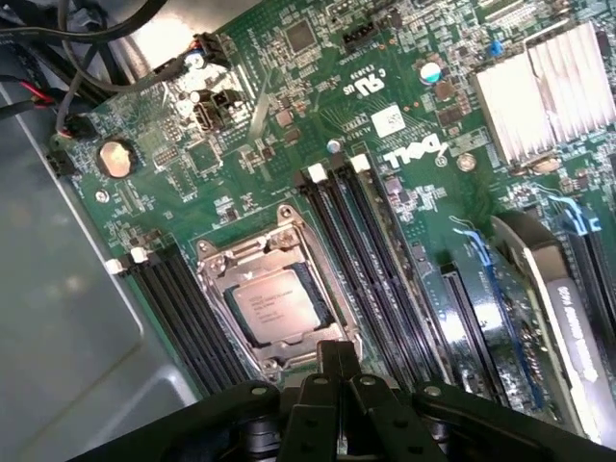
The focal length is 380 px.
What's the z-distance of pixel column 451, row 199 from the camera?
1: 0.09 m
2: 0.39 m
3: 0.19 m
3
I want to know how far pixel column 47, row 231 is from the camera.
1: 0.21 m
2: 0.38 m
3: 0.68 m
1
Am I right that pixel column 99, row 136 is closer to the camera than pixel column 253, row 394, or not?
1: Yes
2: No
2
